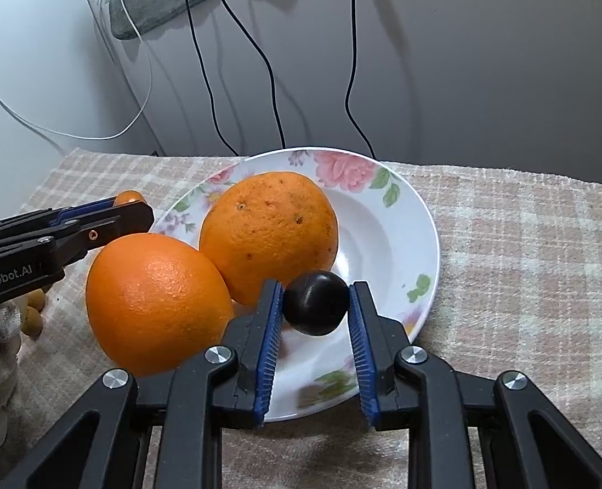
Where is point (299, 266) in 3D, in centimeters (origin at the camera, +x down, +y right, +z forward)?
(1.0, -0.1, 15.3)

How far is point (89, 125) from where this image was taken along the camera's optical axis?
1.565 ft

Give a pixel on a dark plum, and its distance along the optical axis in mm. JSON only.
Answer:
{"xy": [315, 303], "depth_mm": 113}

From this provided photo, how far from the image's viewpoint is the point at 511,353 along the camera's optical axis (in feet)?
0.465

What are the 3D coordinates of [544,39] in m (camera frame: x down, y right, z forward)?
(-0.212, 0.263, 0.240)

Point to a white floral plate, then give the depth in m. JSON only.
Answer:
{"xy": [397, 232], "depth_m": 0.179}

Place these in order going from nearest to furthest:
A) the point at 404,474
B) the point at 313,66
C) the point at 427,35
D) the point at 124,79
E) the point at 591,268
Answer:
the point at 404,474, the point at 591,268, the point at 427,35, the point at 313,66, the point at 124,79

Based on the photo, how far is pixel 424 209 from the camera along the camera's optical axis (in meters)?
0.171

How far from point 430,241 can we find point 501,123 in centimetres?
29.9

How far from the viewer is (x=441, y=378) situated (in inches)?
2.79

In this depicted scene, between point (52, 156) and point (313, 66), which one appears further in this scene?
point (52, 156)

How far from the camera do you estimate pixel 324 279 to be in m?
0.117

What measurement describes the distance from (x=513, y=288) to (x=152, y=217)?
20.7cm

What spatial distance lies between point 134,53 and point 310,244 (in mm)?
529

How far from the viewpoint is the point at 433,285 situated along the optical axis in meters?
0.142

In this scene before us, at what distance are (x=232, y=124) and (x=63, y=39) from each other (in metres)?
0.341

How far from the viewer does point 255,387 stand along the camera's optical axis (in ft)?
0.249

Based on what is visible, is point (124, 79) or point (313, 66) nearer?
point (313, 66)

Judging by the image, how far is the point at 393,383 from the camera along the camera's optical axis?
7.5 cm
